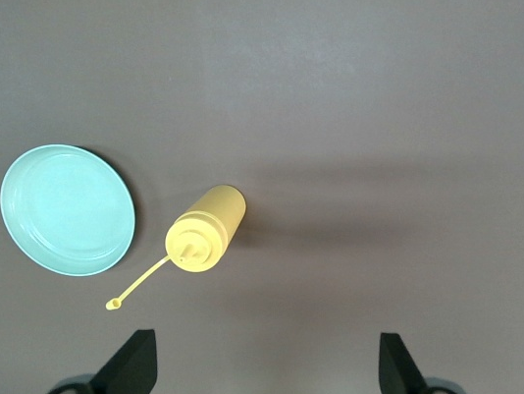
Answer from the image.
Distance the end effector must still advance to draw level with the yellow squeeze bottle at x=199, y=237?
227 millimeters.
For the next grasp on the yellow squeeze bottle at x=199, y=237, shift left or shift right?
Left.
